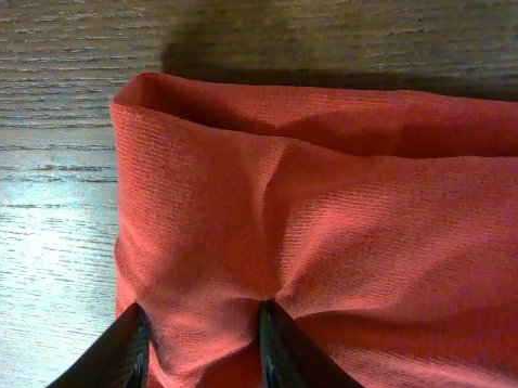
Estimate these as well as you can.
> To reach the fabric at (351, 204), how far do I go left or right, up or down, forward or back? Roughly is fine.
That's 36 millimetres right, 33 millimetres up and 4 millimetres forward.
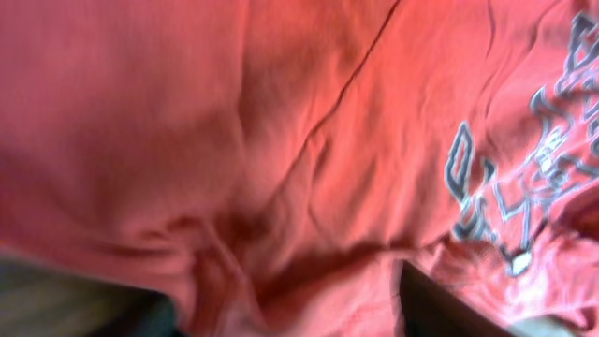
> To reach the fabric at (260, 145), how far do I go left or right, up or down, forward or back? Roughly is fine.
That's 13 millimetres left, 33 millimetres up and 29 millimetres forward.
